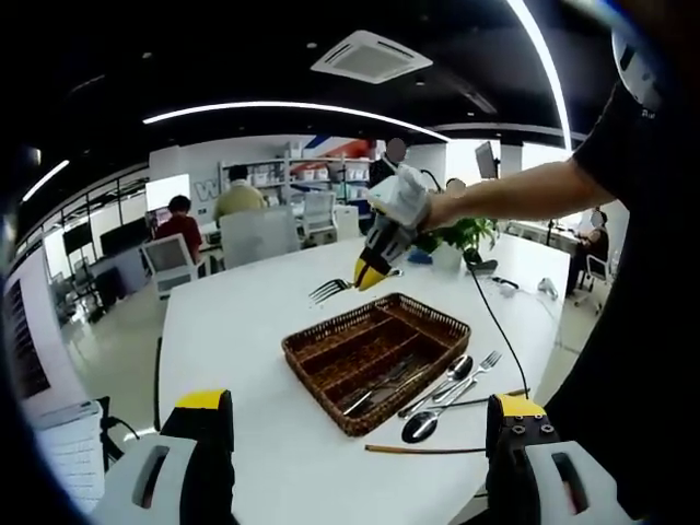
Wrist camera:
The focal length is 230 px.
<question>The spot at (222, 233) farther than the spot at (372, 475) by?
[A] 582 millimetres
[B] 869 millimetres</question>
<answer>B</answer>
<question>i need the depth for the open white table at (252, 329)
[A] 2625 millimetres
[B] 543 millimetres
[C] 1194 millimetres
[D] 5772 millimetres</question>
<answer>B</answer>
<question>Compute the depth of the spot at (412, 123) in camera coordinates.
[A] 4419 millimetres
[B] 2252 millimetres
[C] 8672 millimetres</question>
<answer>A</answer>
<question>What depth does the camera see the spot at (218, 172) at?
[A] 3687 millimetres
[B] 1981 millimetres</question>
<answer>A</answer>
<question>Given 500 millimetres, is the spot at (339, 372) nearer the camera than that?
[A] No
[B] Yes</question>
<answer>B</answer>
